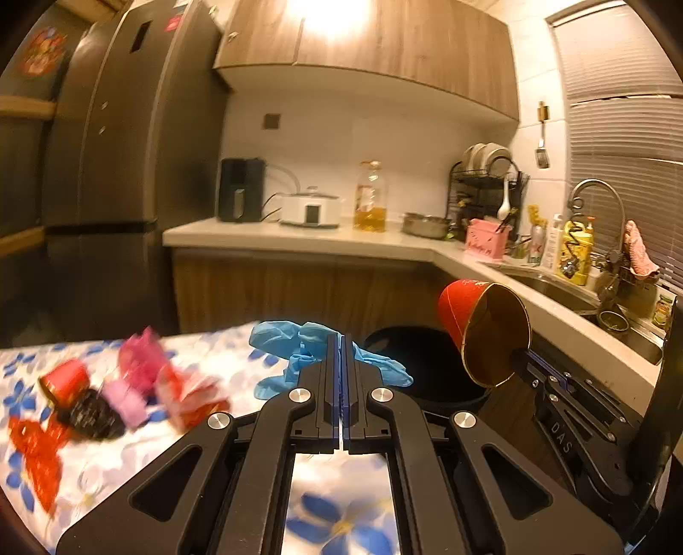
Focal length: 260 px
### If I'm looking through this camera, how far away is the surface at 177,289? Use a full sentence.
Relative to the camera, the surface at 177,289 sits at a depth of 86.0 centimeters.

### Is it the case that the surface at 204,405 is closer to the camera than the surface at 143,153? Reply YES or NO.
YES

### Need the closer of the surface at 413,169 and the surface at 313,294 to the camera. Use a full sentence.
For the surface at 413,169 versus the surface at 313,294, closer to the camera is the surface at 313,294.

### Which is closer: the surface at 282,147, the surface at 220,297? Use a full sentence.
In the comparison between the surface at 282,147 and the surface at 220,297, the closer to the camera is the surface at 220,297.

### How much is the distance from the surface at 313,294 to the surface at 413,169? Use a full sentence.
The direct distance between the surface at 313,294 and the surface at 413,169 works out to 93.4 centimeters.

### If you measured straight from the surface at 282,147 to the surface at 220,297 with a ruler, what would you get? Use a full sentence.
The straight-line distance between the surface at 282,147 and the surface at 220,297 is 84.5 centimeters.

